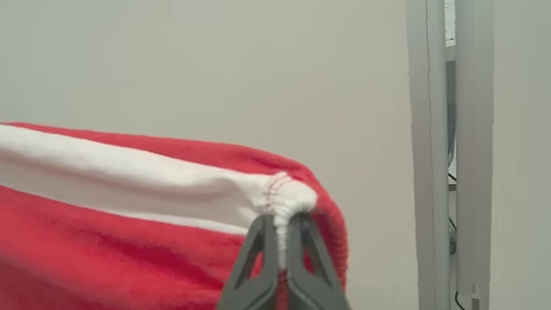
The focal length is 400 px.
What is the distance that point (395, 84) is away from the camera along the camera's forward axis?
423mm

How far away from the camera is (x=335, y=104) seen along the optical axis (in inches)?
17.54

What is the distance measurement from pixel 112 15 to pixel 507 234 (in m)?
0.53

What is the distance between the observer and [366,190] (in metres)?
0.46

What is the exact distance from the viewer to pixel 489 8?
1.218ft

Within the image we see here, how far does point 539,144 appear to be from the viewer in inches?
15.10

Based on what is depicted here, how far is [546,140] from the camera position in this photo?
381 mm

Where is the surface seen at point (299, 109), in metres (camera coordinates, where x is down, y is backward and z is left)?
(-0.050, -0.459, -0.027)

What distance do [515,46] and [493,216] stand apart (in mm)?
169

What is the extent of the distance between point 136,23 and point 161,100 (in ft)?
0.32

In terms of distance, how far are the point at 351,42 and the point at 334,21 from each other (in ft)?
0.09

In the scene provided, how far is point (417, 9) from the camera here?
0.40 m

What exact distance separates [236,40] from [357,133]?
0.17 meters

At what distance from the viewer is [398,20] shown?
40.6cm

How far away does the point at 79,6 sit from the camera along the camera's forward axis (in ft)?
1.76

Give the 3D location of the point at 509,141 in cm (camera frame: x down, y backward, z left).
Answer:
(-1.3, -39.2, -22.7)

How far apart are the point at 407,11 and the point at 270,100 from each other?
167 mm

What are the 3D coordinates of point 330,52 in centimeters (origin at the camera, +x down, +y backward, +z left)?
(-10.6, -43.3, -5.7)
